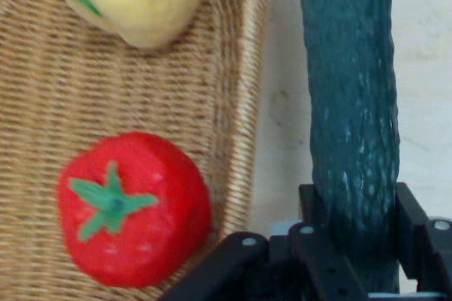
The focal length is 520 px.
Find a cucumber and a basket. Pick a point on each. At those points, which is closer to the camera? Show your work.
Cucumber: at (353, 105), depth: about 17.6 cm
Basket: at (65, 79), depth: about 34.3 cm
Depths: 17.6 < 34.3
Closer: cucumber
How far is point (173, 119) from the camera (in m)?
0.326
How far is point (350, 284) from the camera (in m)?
0.115
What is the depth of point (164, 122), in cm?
32.8
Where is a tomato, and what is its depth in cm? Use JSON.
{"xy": [134, 207], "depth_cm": 25.3}
